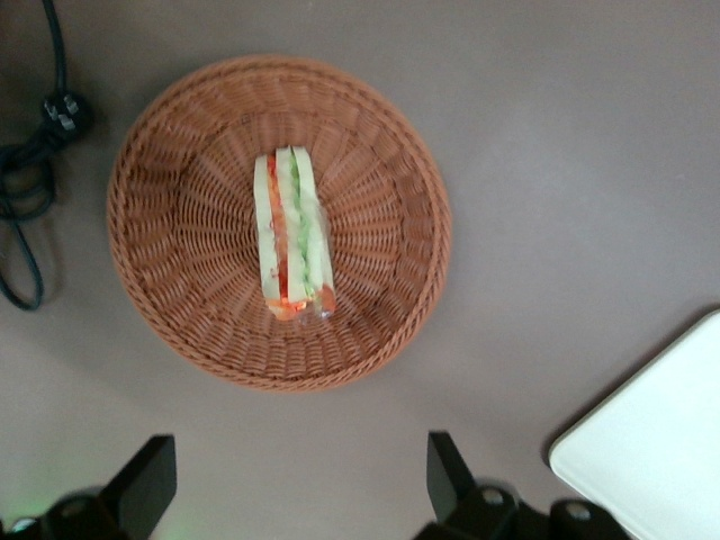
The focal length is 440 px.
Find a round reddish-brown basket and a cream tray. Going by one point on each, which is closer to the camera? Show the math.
Round reddish-brown basket: pixel (181, 225), depth ≈ 40.8 cm
Cream tray: pixel (653, 440), depth ≈ 48.9 cm
Depths: 40.8 < 48.9
Closer: round reddish-brown basket
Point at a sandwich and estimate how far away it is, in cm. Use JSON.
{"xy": [295, 236], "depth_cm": 32.3}
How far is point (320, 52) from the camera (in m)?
0.373
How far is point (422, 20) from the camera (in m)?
0.365
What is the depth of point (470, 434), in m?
0.495
